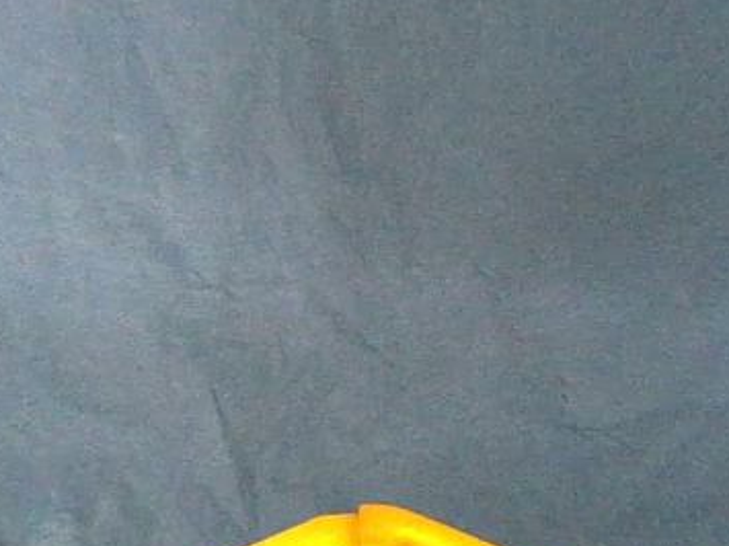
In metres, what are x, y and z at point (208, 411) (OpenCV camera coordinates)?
(-0.027, 0.024, 0.140)

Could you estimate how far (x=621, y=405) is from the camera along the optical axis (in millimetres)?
119

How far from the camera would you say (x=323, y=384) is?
5.14 inches

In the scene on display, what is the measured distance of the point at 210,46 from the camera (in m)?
0.128

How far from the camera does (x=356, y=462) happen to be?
0.426 feet

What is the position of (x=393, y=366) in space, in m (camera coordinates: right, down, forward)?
(0.004, 0.015, 0.127)

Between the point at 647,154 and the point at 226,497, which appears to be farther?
the point at 226,497

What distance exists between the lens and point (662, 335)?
0.116 metres

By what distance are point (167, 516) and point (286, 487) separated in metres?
0.026

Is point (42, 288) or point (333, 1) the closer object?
point (333, 1)

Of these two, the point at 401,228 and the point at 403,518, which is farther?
the point at 401,228

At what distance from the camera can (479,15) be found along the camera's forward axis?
117 millimetres

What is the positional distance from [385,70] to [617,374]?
0.057 meters

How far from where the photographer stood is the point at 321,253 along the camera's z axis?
0.418 ft

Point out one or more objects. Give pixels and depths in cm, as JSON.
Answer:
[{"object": "blue napkin", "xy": [409, 165], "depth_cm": 12.2}]

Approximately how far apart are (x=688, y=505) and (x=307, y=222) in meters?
0.071

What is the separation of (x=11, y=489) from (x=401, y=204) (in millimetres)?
94

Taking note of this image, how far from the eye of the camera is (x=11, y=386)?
150 mm
